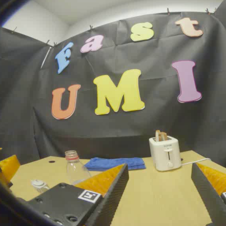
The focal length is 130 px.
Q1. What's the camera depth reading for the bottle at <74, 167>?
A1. 25.3 cm

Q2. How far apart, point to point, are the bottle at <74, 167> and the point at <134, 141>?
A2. 59.8 cm

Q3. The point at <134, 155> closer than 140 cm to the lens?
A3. Yep

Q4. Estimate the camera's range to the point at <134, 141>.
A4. 79.9 cm

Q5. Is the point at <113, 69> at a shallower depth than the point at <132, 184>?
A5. Nope

